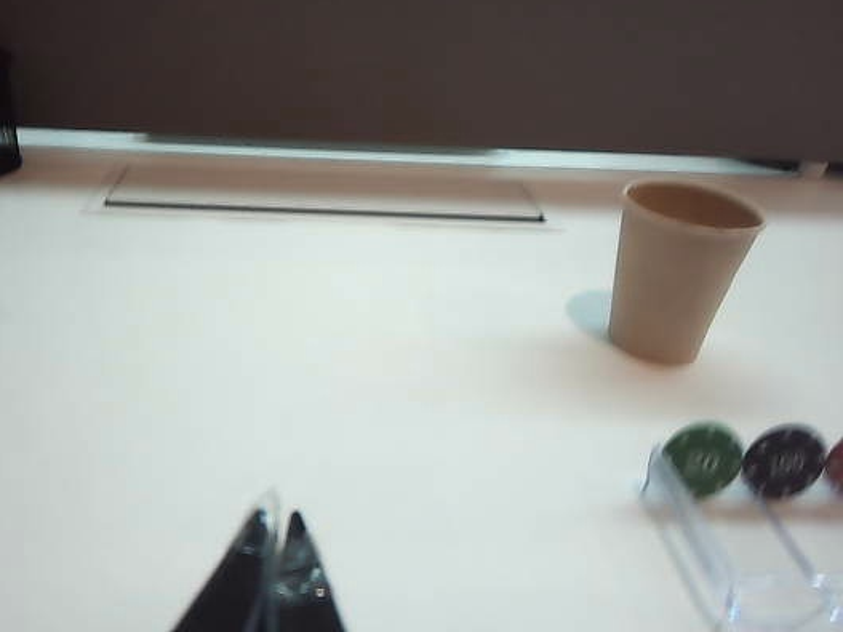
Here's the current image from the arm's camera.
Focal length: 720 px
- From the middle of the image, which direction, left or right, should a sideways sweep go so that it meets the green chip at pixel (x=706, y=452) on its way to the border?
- right
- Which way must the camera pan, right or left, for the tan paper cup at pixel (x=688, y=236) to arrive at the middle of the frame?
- right
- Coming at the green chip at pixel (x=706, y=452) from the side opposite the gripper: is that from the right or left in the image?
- right
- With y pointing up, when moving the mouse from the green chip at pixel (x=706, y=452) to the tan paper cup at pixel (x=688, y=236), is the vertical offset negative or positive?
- positive
